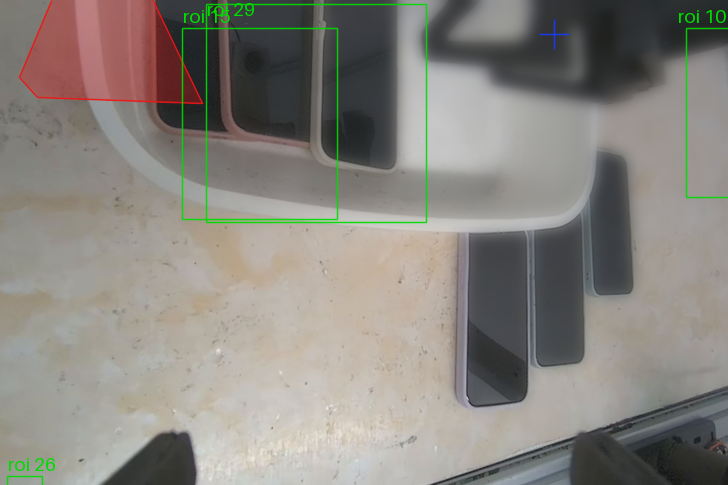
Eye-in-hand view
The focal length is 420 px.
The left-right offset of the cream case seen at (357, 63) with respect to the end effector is 0.006 m left.
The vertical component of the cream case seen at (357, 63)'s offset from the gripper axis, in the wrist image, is 0.034 m up.
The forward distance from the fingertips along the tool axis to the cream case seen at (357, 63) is 0.245 m.
